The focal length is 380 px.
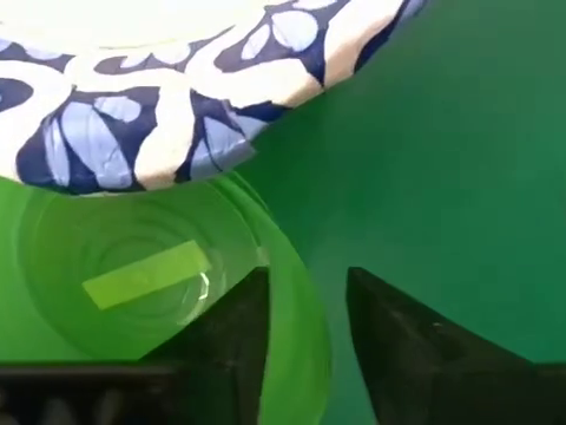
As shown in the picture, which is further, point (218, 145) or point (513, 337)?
point (513, 337)

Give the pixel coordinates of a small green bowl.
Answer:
(140, 278)

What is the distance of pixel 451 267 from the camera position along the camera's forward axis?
0.478 ft

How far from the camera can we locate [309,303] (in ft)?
0.48

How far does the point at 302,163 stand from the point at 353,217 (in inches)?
1.07

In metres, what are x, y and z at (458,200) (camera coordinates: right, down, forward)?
(0.062, -0.004, 0.136)

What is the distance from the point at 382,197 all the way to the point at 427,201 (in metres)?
0.02

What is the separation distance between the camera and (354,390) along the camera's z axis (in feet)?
0.55

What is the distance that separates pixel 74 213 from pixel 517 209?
0.15 metres

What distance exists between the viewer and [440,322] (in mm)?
72

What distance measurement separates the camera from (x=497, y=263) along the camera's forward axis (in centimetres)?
14.5

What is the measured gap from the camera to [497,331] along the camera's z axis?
0.16 metres

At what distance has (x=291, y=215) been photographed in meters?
0.14

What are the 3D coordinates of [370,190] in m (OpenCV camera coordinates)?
(0.031, -0.008, 0.134)

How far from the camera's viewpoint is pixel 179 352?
0.197 ft

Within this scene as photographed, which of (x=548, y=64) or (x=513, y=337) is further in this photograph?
(x=513, y=337)

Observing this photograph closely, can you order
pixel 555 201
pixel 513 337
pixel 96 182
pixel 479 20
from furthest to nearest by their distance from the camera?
pixel 513 337 > pixel 555 201 > pixel 479 20 > pixel 96 182

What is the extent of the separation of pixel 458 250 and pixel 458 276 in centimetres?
1.1
